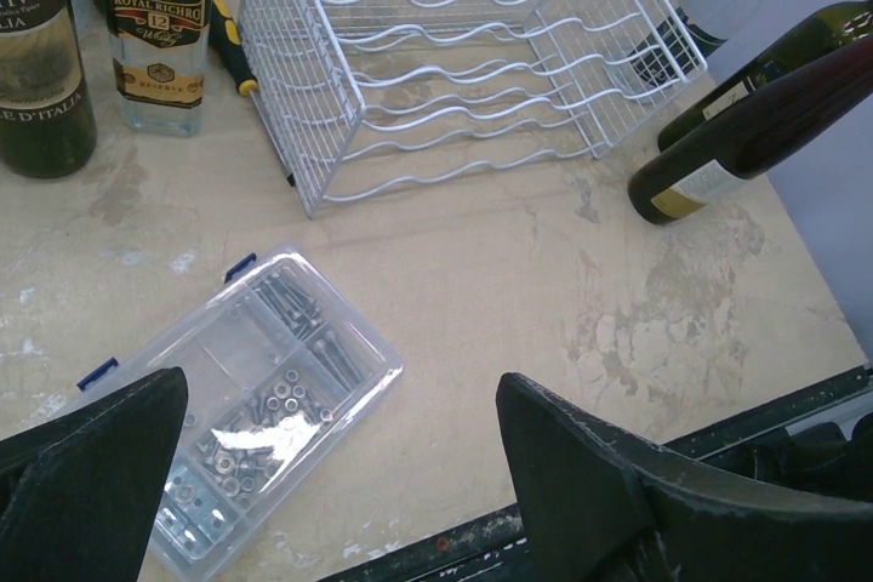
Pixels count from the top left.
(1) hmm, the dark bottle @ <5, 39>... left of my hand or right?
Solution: Left.
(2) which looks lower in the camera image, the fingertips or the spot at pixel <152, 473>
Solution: The spot at pixel <152, 473>.
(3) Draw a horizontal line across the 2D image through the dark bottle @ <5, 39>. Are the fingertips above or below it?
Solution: Below.
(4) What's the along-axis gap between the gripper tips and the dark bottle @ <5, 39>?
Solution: About 0.199 m.
